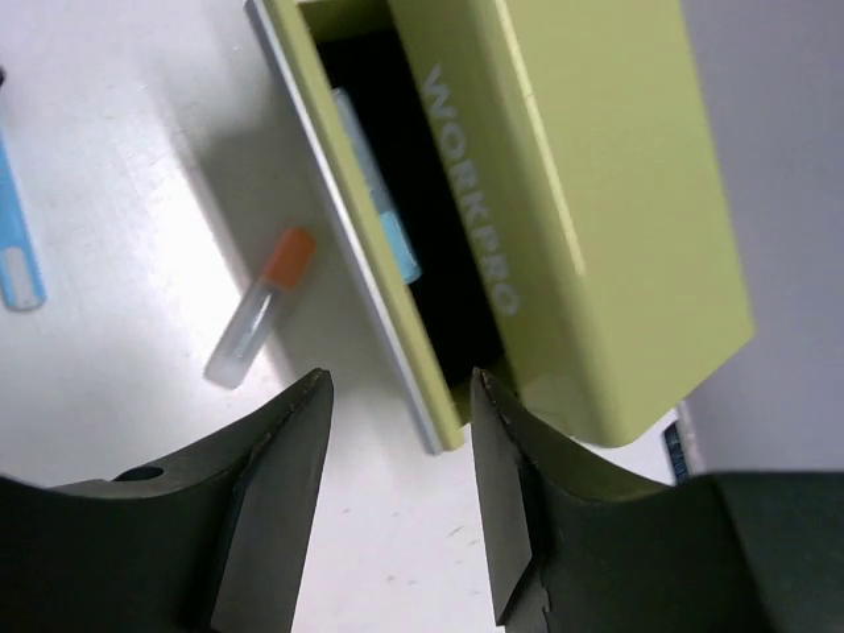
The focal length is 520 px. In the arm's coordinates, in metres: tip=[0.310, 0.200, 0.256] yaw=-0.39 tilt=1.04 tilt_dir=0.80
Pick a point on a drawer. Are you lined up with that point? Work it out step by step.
Drawer: pixel (563, 108)
Going straight down, the gripper lands at: (231, 359)
Gap right in the image ≈ 0.101 m
Gap up in the image ≈ 0.118 m
Image right, in the arm's axes = (cos(yaw), sin(yaw)) = (cos(-0.39), sin(-0.39)) = (0.925, -0.380)
Image up, in the arm's axes = (-sin(yaw), cos(yaw)) = (0.380, 0.925)
Move = gap right * image right + gap up * image up = 0.101 * (0.925, -0.380) + 0.118 * (0.380, 0.925) = (0.138, 0.071) m
New position = tip + move = (0.310, 0.200) + (0.138, 0.071) = (0.448, 0.271) m
Distance to move = sqrt(0.138^2 + 0.071^2) = 0.155 m
Lined up (within 0.02 m)? 0.155 >= 0.02, so no
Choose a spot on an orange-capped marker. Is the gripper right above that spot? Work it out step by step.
Orange-capped marker: pixel (265, 300)
Going straight down, the gripper lands at: (231, 359)
Gap right in the image ≈ 0.021 m
Gap up in the image ≈ 0.041 m
Image right, in the arm's axes = (cos(yaw), sin(yaw)) = (cos(-0.39), sin(-0.39)) = (0.925, -0.380)
Image up, in the arm's axes = (-sin(yaw), cos(yaw)) = (0.380, 0.925)
Move = gap right * image right + gap up * image up = 0.021 * (0.925, -0.380) + 0.041 * (0.380, 0.925) = (0.035, 0.030) m
New position = tip + move = (0.310, 0.200) + (0.035, 0.030) = (0.345, 0.230) m
Distance to move = sqrt(0.035^2 + 0.030^2) = 0.046 m
Lined up (within 0.02 m)? 0.046 >= 0.02, so no
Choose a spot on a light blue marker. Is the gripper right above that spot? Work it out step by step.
Light blue marker: pixel (21, 286)
Going straight down, the gripper lands at: (231, 359)
Gap right in the image ≈ -0.114 m
Gap up in the image ≈ 0.042 m
Image right, in the arm's axes = (cos(yaw), sin(yaw)) = (cos(-0.39), sin(-0.39)) = (0.925, -0.380)
Image up, in the arm's axes = (-sin(yaw), cos(yaw)) = (0.380, 0.925)
Move = gap right * image right + gap up * image up = -0.114 * (0.925, -0.380) + 0.042 * (0.380, 0.925) = (-0.089, 0.082) m
New position = tip + move = (0.310, 0.200) + (-0.089, 0.082) = (0.221, 0.282) m
Distance to move = sqrt((-0.089)^2 + 0.082^2) = 0.121 m
Lined up (within 0.02 m)? 0.121 >= 0.02, so no
